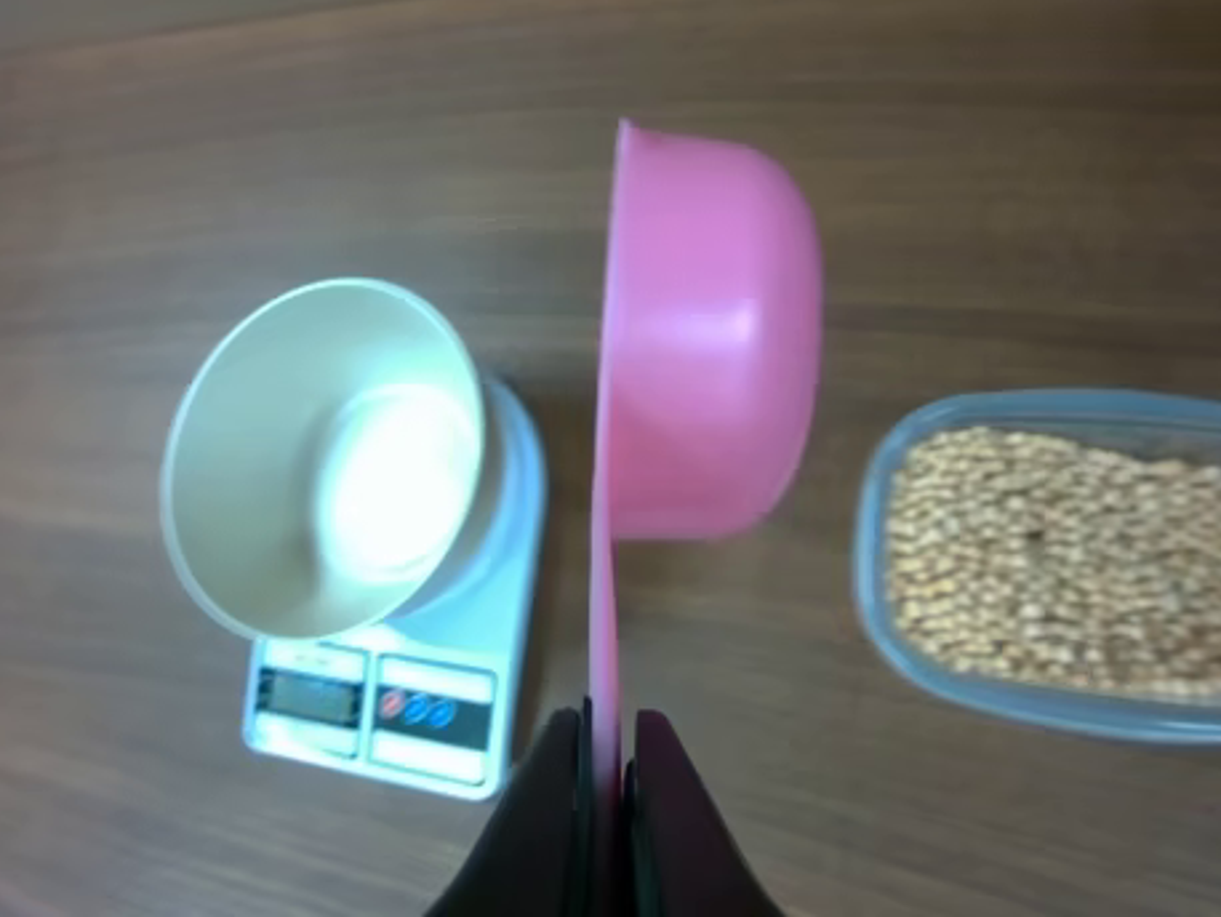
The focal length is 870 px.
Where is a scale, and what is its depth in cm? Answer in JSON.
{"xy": [385, 702], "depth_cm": 43.6}
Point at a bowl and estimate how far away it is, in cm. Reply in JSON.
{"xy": [1147, 425], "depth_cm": 31.6}
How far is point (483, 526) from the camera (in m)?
0.393
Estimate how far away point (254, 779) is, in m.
0.469
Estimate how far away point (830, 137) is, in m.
0.459
